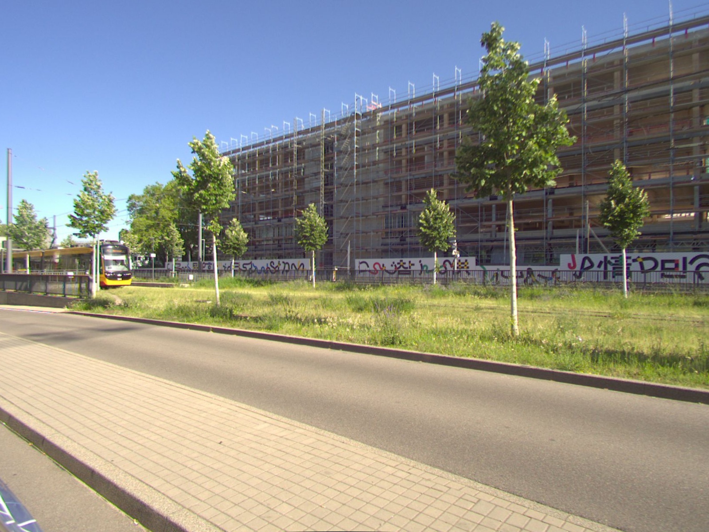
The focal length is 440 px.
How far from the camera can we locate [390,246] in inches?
2004

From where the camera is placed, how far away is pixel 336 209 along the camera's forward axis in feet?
192

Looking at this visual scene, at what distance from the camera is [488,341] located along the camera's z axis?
842 cm

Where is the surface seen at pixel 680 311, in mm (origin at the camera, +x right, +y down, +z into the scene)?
(11243, 1530, 15612)

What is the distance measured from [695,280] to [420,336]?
1180 inches

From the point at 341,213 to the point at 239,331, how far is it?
44.7 meters

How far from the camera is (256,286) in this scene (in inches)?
1401

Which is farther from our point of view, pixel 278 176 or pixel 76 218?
pixel 278 176

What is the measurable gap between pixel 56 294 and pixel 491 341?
20873 mm

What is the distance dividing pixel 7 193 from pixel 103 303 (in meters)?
18.8

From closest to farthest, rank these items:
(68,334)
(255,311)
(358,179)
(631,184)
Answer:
(68,334), (255,311), (631,184), (358,179)

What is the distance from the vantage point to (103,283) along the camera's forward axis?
3244 cm

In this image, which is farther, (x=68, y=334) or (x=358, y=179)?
(x=358, y=179)

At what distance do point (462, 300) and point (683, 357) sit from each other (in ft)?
46.5

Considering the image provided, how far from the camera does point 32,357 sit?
722cm

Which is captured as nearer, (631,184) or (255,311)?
(255,311)

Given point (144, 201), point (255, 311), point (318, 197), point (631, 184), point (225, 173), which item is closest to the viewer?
point (225, 173)

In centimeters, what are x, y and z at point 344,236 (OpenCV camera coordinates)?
(-127, -366, 5759)

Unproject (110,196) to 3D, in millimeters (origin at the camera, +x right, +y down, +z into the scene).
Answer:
(-12026, -3339, 21447)

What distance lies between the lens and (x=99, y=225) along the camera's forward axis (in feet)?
68.4

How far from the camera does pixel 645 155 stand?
41.2m

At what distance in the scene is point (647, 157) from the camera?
36784 millimetres

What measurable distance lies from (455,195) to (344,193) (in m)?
13.5
